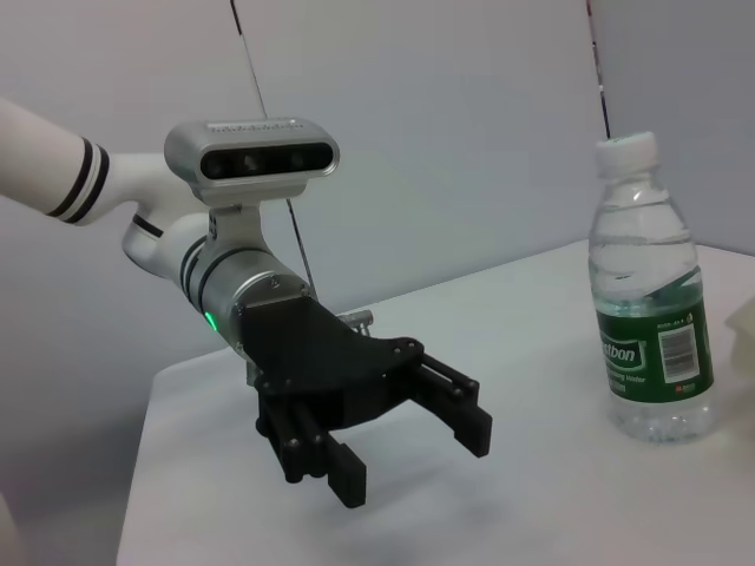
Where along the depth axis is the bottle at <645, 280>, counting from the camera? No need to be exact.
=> 39 centimetres.
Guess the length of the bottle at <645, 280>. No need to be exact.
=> 18 centimetres.
